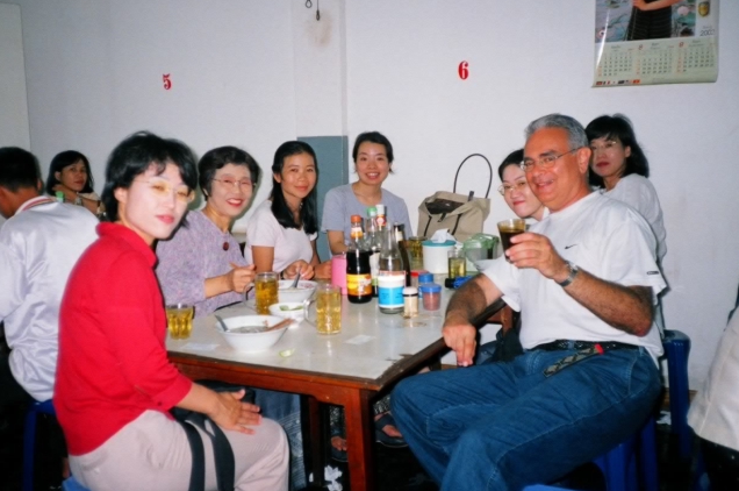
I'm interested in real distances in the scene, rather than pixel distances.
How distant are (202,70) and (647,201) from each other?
3.35 meters

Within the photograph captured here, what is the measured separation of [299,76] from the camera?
439 centimetres

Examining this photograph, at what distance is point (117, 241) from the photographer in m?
1.63

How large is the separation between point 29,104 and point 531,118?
4433 millimetres

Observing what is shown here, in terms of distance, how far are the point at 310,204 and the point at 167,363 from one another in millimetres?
1895

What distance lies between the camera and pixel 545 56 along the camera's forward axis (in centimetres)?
389

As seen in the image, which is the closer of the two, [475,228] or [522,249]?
[522,249]

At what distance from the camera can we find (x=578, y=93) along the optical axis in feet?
12.6

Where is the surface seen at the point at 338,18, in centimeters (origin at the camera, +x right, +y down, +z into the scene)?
(-21, -157, 425)

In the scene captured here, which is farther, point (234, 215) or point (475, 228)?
point (475, 228)

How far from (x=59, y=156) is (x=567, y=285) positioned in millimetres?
3970

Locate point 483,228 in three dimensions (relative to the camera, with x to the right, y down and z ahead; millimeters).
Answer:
(765, -114, 4186)

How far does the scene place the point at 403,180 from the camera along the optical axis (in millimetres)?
4371

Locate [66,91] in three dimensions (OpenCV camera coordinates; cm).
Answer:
(-268, -136, 534)

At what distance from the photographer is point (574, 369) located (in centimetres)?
198

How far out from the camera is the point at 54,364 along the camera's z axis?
2.32m

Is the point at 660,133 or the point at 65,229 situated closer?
the point at 65,229

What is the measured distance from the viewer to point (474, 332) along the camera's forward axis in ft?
6.80

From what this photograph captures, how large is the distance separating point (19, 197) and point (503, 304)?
2.11 m

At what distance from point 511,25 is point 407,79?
2.49ft

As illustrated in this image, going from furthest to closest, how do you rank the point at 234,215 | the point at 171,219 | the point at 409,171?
the point at 409,171
the point at 234,215
the point at 171,219

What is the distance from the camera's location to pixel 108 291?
60.4 inches

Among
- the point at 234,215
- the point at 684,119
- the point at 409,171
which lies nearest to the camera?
the point at 234,215
